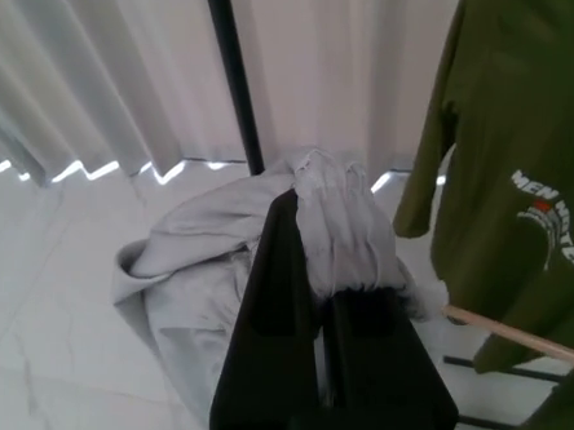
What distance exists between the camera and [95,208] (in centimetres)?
159.7

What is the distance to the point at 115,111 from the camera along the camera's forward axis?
1.469 metres

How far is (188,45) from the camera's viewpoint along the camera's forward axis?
122.8cm

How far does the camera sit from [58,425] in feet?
3.701

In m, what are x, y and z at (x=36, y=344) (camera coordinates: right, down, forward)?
(-0.790, 0.409, 1.279)

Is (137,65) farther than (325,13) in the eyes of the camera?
Yes

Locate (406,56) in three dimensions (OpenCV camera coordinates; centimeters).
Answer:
(32.2, -43.0, 114.2)

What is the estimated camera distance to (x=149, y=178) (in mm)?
1660

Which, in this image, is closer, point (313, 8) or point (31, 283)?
point (313, 8)

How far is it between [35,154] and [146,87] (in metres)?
0.627

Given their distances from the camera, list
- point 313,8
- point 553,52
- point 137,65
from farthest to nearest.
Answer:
point 137,65 → point 313,8 → point 553,52

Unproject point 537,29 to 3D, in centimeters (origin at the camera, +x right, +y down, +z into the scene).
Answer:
(23.8, -17.7, 40.5)

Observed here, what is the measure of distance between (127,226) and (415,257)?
3.349 ft

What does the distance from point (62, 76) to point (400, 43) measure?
1.048 meters

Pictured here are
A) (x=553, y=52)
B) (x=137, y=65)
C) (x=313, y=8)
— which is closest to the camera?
(x=553, y=52)

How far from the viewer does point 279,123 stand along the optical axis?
147.6 cm

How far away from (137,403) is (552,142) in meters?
1.161

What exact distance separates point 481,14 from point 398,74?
0.764 m

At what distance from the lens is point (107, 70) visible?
1281 mm

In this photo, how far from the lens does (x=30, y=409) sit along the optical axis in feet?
3.804

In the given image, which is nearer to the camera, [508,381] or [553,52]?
[553,52]

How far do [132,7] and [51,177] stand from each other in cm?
89.5

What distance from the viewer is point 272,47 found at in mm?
1232
